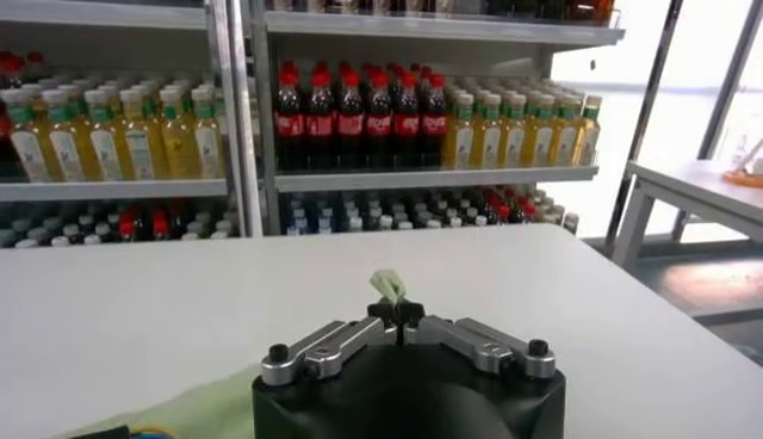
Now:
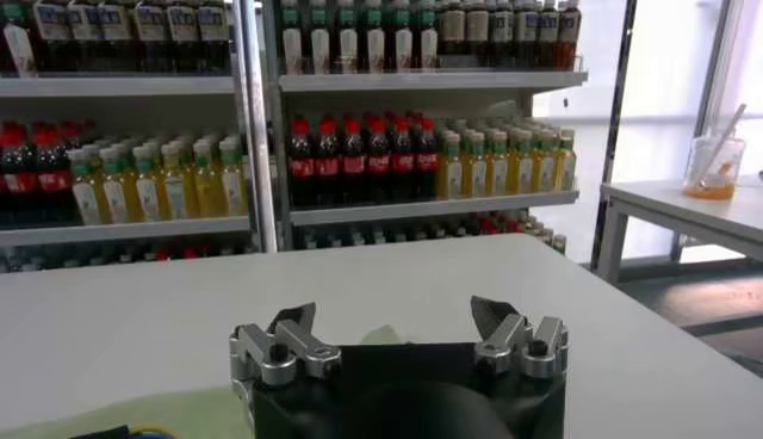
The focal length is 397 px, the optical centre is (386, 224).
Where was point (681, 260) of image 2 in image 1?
[682, 239]
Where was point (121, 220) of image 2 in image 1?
[74, 177]
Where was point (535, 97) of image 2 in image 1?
[556, 55]
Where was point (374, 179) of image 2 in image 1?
[373, 142]
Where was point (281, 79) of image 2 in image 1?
[267, 15]
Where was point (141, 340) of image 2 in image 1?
[49, 377]
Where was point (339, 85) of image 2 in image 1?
[335, 27]
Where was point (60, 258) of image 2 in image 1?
[8, 217]
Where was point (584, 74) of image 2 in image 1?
[620, 32]
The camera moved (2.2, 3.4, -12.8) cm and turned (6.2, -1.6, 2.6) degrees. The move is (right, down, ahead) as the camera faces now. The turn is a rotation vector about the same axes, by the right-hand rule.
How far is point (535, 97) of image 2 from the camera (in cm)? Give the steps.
In image 1: (556, 55)
Lens distortion: small
With the camera's turn undone = (556, 55) rotated by (-6.2, 1.6, -2.6) degrees = (555, 95)
Disparity in x = 555 - 535 = 20 px
Pixels from centre = 555 - 386 = 169 px
Depth = (focal length · move right - pixels from centre · move ahead) / disparity = (397 · 2.2 - 169 · (-12.8)) / 20 = (873.4 - (-2163.2)) / 20 = 3036.6 / 20 = 151.8 cm
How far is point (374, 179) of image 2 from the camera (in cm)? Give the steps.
In image 1: (373, 142)
Lens distortion: small
With the camera's turn undone = (373, 142) rotated by (-6.2, 1.6, -2.6) degrees = (382, 186)
Disparity in x = 382 - 374 = 8 px, too small to triangulate
Estimated depth ≈ 112.4 cm
